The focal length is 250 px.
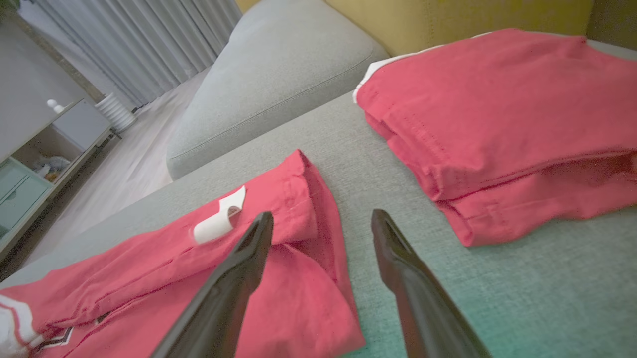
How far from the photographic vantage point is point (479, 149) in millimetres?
126

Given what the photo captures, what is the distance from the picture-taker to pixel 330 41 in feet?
1.732

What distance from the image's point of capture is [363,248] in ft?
0.484

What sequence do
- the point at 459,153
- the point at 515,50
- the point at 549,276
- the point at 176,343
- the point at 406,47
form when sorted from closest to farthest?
the point at 176,343, the point at 549,276, the point at 459,153, the point at 515,50, the point at 406,47

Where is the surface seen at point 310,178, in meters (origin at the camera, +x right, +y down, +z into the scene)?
(-0.006, -0.015, 0.182)

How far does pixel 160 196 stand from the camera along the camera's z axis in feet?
1.066

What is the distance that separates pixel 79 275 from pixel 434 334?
307 mm

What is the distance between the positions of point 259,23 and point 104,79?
3.159m

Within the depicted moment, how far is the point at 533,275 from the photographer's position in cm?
10.8

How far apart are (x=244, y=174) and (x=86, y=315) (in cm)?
17.4

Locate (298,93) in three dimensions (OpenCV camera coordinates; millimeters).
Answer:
(-40, -204, 473)

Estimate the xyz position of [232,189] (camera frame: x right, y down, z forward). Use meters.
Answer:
(-0.088, -0.010, 0.249)

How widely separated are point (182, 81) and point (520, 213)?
393.0cm

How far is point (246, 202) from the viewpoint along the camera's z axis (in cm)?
18.4

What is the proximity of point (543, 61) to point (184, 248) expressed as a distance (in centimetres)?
27.1

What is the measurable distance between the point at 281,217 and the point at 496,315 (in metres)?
0.118

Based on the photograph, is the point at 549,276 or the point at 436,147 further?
the point at 436,147

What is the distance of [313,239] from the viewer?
0.508 feet

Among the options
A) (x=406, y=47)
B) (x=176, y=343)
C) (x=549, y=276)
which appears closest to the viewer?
(x=176, y=343)

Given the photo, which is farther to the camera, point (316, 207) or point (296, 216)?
point (316, 207)

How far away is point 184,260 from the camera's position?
0.162 meters

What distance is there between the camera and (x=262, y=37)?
2.728 feet
